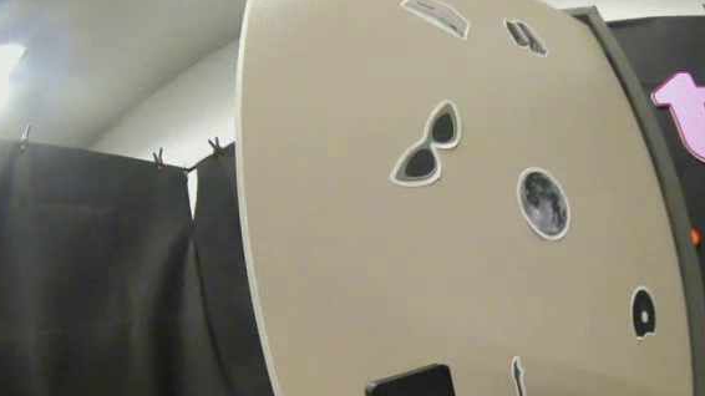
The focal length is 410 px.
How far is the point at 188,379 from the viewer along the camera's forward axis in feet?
3.62

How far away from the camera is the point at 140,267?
1224mm

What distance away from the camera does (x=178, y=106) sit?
2.71m

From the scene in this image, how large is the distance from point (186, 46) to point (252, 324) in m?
2.76

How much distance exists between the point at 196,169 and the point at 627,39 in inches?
62.69

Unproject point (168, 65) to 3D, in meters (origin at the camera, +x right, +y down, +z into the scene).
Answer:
(-1.566, -1.369, 3.028)

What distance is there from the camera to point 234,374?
1180 millimetres

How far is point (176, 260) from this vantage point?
1358mm

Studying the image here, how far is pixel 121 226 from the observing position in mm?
1243

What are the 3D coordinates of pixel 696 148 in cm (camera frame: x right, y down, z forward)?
(80.4, -21.0, 74.1)

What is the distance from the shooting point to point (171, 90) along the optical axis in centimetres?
291.4

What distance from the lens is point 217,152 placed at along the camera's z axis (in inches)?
62.67

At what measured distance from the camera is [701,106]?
0.75 m

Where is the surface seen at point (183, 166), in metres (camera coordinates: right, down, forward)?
(-0.724, -0.195, 1.663)

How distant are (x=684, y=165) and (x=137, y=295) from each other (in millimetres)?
1592
